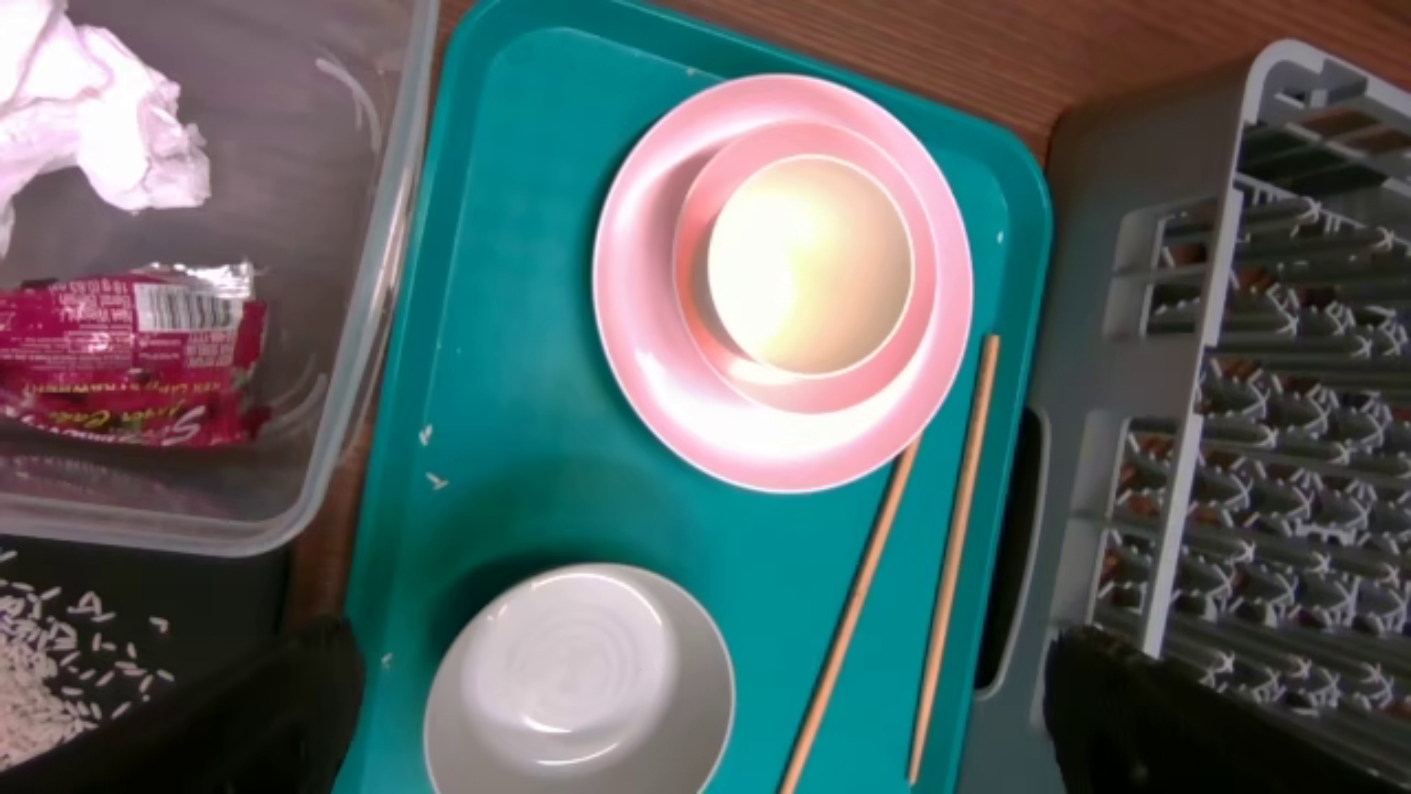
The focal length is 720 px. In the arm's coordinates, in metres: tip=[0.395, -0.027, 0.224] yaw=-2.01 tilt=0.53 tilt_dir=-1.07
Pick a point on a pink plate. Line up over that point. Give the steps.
Pink plate: pixel (777, 451)
Spot straight below the gripper: (536, 457)
Error right in the image ≈ 0.109 m
Error up in the image ≈ 0.001 m
Image right, in the arm's axes = (cos(yaw), sin(yaw)) = (cos(-2.01), sin(-2.01)) = (-0.425, -0.905)
Image up, in the arm's axes = (-sin(yaw), cos(yaw)) = (0.905, -0.425)
Move = error right · image right + error up · image up = 0.109 · (-0.425, -0.905) + 0.001 · (0.905, -0.425) = (-0.045, -0.099) m
Target = tip + move = (0.395, -0.027) + (-0.045, -0.099) = (0.350, -0.126) m
Distance to move = √((-0.045)² + (-0.099)²) = 0.109 m
Lined up already (within 0.02 m)? 0.109 ≥ 0.02, so no
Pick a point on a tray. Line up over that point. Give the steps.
Tray: pixel (565, 488)
Spot straight below the gripper: (536, 457)
Error right in the image ≈ 0.013 m
Error up in the image ≈ -0.015 m
Image right, in the arm's axes = (cos(yaw), sin(yaw)) = (cos(-2.01), sin(-2.01)) = (-0.425, -0.905)
Image up, in the arm's axes = (-sin(yaw), cos(yaw)) = (0.905, -0.425)
Move = error right · image right + error up · image up = 0.013 · (-0.425, -0.905) + (-0.015) · (0.905, -0.425) = (-0.019, -0.005) m
Target = tip + move = (0.395, -0.027) + (-0.019, -0.005) = (0.376, -0.032) m
Distance to move = √((-0.019)² + (-0.005)²) = 0.01965 m
Lined up already (within 0.02 m)? 0.01965 < 0.02, so yes
